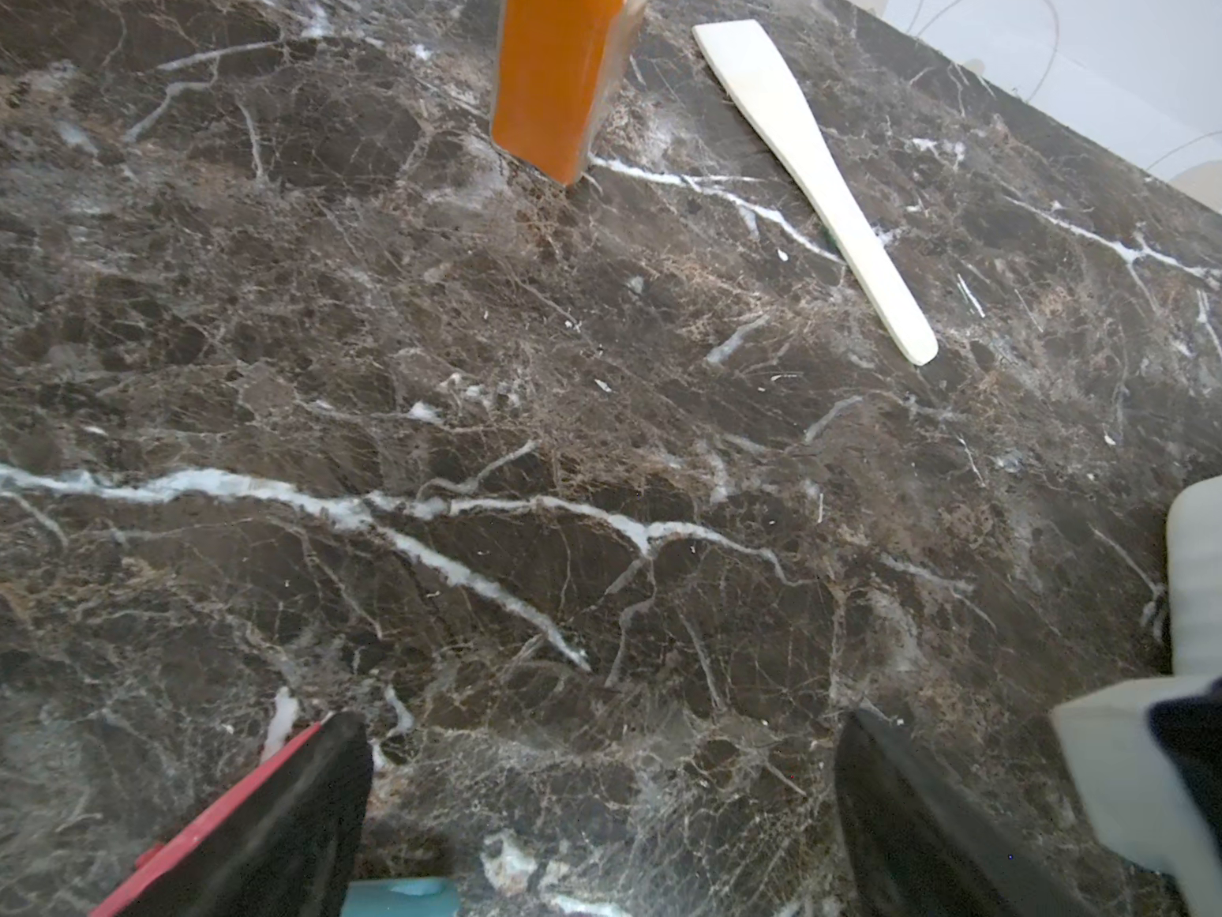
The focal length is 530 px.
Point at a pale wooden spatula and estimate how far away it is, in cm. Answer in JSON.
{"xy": [745, 59], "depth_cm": 29.7}
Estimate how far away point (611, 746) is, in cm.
17.3
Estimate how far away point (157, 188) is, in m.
0.188
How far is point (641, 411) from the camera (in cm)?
21.4
